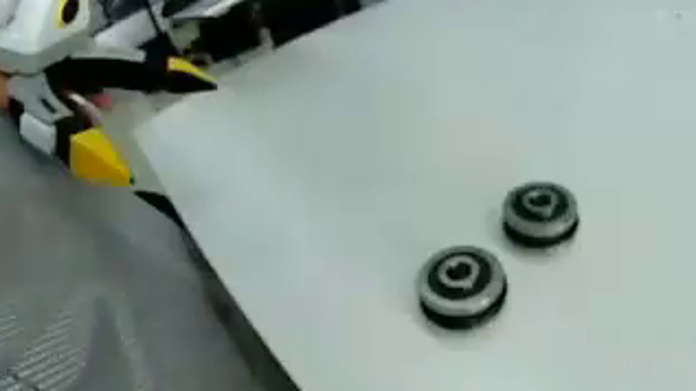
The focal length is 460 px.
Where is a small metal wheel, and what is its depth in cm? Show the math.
Pixel: (459, 280)
Edge pixels: (418, 287), (506, 287)
Apparent size = 506 - 418 = 88 px
Real size ≈ 4.2 cm
Distance = focal length · real size / apparent size = 460 · 4.2 / 88 = 22.0 cm
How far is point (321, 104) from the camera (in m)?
0.475
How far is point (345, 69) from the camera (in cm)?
54.2
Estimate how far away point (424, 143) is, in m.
0.354
